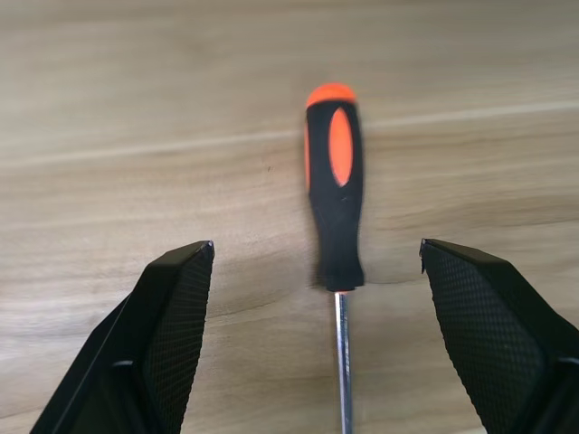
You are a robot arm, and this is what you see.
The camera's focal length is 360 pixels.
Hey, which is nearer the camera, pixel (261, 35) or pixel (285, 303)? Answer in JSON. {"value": "pixel (285, 303)"}
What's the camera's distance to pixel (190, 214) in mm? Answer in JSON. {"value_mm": 160}
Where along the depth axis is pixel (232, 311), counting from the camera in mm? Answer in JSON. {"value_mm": 152}
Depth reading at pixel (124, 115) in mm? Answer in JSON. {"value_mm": 167}
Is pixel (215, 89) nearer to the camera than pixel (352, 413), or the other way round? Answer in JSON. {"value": "pixel (352, 413)"}
